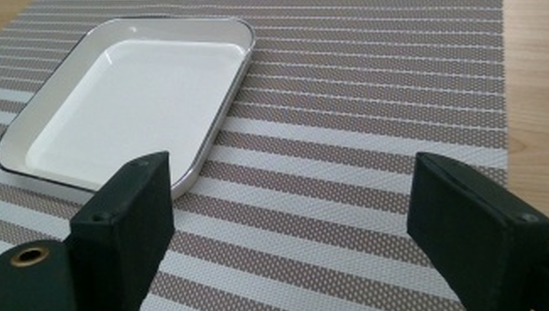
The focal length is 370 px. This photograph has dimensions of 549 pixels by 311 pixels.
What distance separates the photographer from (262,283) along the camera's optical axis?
6.73 inches

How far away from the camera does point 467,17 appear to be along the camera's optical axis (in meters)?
0.244

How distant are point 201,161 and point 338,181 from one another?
0.077 meters

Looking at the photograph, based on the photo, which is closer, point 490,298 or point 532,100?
point 490,298

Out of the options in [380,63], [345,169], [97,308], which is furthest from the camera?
[380,63]

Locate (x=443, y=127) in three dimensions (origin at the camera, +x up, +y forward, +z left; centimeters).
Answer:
(1.5, 20.0, -9.1)

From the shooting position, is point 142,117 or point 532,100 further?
point 142,117

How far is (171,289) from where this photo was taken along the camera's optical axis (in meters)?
0.177

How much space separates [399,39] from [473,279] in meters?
0.202

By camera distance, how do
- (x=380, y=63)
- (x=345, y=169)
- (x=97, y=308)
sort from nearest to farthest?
(x=97, y=308) < (x=345, y=169) < (x=380, y=63)

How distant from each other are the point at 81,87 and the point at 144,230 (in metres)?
0.248

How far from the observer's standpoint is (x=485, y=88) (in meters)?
0.209

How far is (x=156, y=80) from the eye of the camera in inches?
10.62

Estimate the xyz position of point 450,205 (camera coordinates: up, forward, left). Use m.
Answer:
(-0.011, 0.082, -0.039)

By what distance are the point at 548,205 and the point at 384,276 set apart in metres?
0.080

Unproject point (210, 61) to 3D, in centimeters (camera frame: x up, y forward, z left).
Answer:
(6.9, 27.0, 4.8)

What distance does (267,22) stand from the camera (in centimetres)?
28.4

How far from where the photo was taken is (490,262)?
7.1 cm

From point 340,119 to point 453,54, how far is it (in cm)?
8.3

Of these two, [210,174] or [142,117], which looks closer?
[210,174]

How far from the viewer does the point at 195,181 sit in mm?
208

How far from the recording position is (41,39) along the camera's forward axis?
34.2 centimetres

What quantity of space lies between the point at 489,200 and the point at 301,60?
19.5cm
